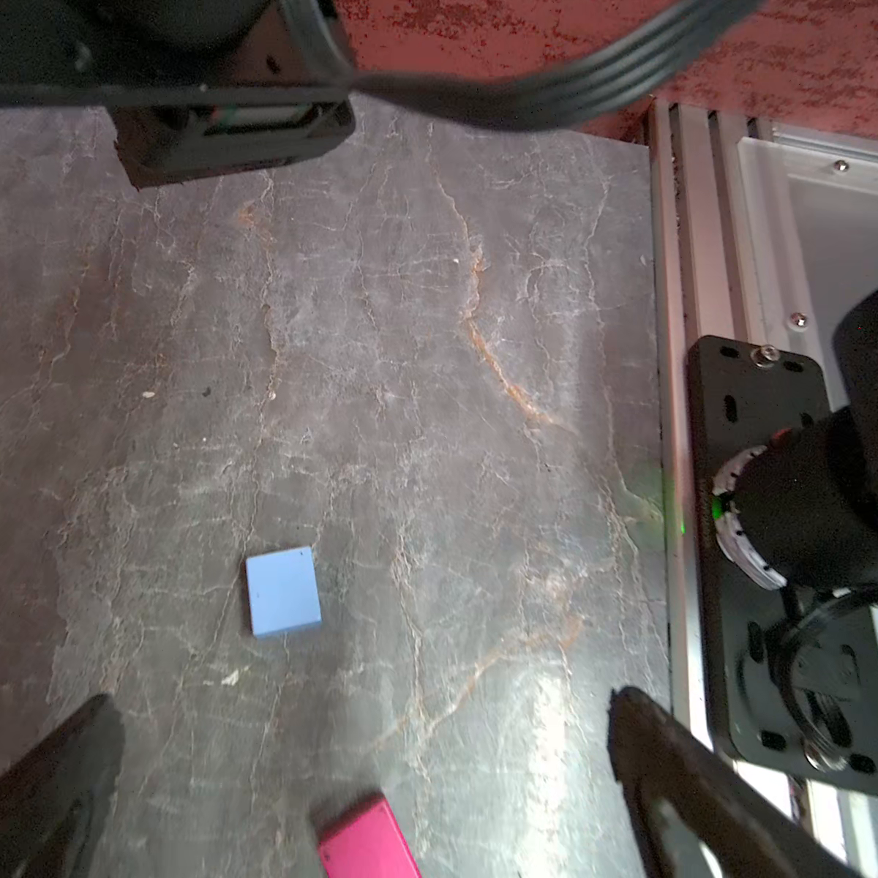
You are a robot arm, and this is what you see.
To fit around the blue block located at (x=285, y=608), the fingers should spread 2.8cm.
Looking through the camera, the magenta rectangular block located at (x=364, y=849) is about 17.3cm away.
